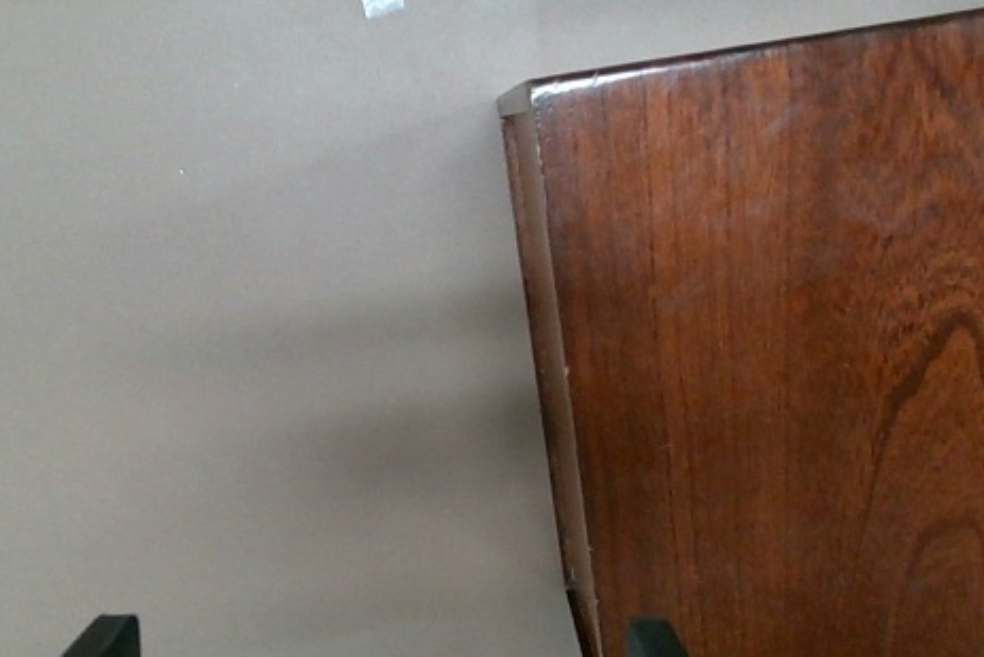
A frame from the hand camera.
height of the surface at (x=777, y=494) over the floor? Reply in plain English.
It's 8.2 inches up.
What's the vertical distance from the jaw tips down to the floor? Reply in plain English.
I'd estimate 14.9 inches.
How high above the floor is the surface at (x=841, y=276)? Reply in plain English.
Its height is 8.2 inches.
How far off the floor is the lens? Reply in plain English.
It's 20.6 inches up.
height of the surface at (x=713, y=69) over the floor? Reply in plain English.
It's 8.2 inches up.
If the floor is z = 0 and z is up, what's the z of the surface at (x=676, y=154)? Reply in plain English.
Its height is 8.2 inches.
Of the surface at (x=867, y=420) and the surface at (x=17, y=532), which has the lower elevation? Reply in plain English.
It's the surface at (x=17, y=532).
